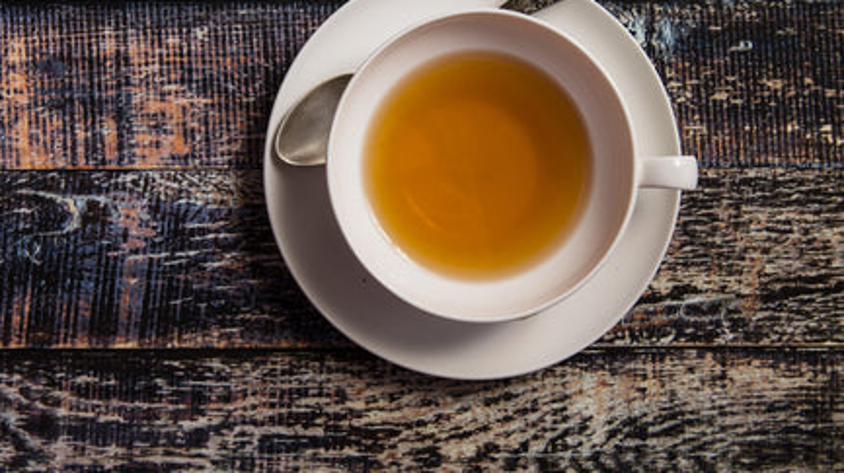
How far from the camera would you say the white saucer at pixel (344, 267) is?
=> Approx. 0.418 meters.
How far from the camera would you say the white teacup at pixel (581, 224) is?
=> Approx. 0.413 meters.
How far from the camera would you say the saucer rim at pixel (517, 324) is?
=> Approx. 0.419 meters.
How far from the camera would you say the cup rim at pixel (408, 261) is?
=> Approx. 0.416 meters.
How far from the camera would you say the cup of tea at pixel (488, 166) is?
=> Approx. 0.418 meters.
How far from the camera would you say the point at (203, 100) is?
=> Approx. 0.451 meters.
